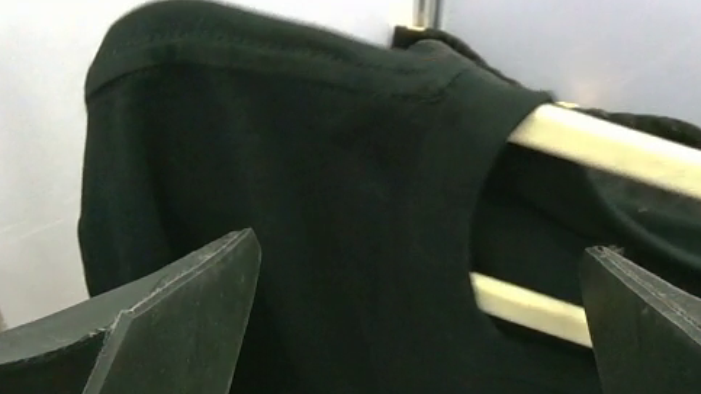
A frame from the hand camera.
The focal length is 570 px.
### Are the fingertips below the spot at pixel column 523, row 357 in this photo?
No.

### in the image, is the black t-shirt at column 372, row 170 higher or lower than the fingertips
Higher.

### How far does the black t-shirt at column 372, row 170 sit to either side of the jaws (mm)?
13 mm to the left.

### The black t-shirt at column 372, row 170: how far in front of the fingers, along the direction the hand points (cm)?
1.8 cm.

